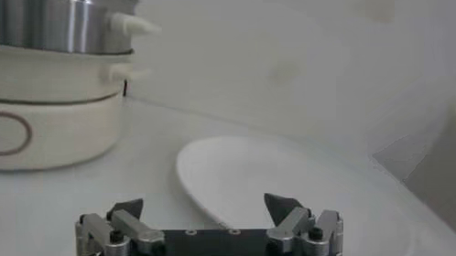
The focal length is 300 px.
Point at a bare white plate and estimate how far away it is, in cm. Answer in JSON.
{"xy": [233, 168], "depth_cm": 48.3}
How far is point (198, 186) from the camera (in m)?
0.390
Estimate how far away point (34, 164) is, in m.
0.360
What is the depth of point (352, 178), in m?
0.523
